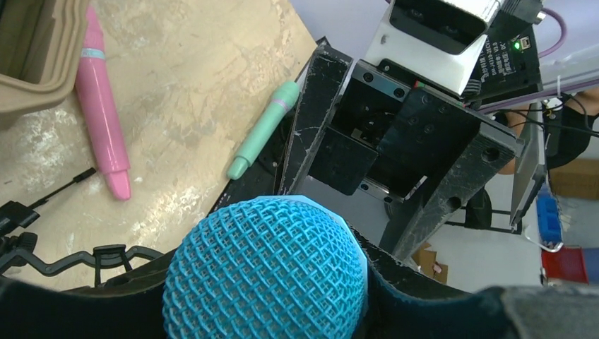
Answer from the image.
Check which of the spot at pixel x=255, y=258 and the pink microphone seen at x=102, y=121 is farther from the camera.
The pink microphone seen at x=102, y=121
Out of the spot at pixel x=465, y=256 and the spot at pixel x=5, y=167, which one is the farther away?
The spot at pixel x=465, y=256
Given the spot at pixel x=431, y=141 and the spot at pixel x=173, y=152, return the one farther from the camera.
The spot at pixel x=173, y=152
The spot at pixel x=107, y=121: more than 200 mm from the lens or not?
Yes
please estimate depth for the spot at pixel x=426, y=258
Roughly 2481 mm
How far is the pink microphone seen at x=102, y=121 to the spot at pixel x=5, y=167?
Roughly 97 mm
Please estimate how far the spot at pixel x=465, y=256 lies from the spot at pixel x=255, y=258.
Roughly 2757 mm
